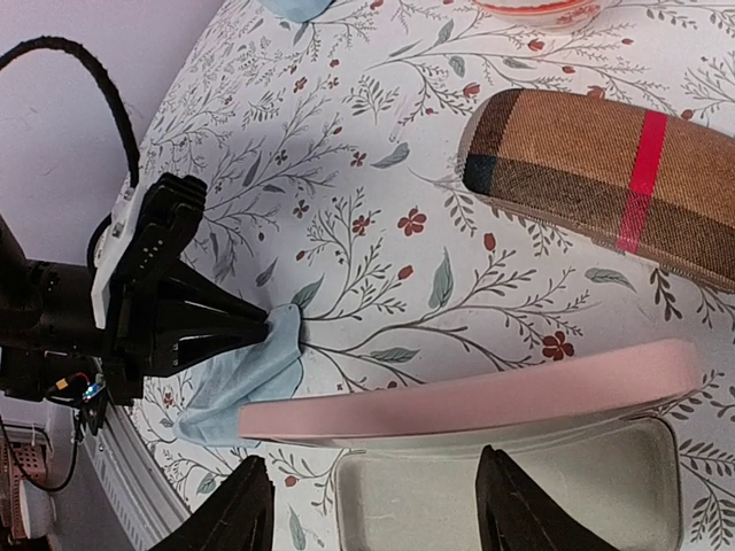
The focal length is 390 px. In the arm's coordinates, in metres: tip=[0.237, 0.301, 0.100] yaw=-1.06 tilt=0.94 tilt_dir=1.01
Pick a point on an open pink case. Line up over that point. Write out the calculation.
Open pink case: pixel (482, 396)
Going straight down, the gripper lands at: (473, 443)
Gap right in the picture ≈ 0.027 m
Gap up in the picture ≈ 0.019 m
Picture right, in the arm's axes = (cos(yaw), sin(yaw)) = (cos(-1.06), sin(-1.06)) = (0.489, -0.872)
Picture up, in the arm's axes = (-sin(yaw), cos(yaw)) = (0.872, 0.489)
Move = gap right × picture right + gap up × picture up = 0.027 × (0.489, -0.872) + 0.019 × (0.872, 0.489) = (0.030, -0.014) m
Goal = tip + move = (0.237, 0.301) + (0.030, -0.014) = (0.267, 0.287) m
Distance to move = √(0.030² + (-0.014)²) = 0.033 m
Already lined up (within 0.02 m)? 0.033 ≥ 0.02, so no
